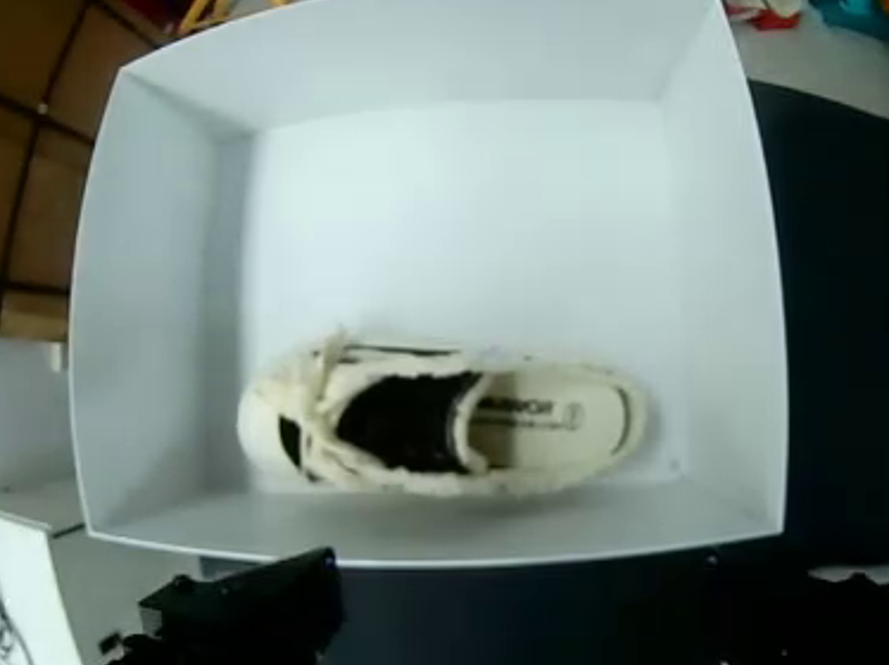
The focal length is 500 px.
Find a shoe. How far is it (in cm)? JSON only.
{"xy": [357, 416], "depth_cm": 28.2}
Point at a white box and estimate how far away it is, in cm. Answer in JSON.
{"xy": [512, 162], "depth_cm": 33.9}
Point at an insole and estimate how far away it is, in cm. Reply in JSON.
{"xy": [543, 419], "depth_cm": 31.3}
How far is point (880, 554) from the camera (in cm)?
34.9
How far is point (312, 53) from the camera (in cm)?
24.9
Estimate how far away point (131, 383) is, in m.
0.254
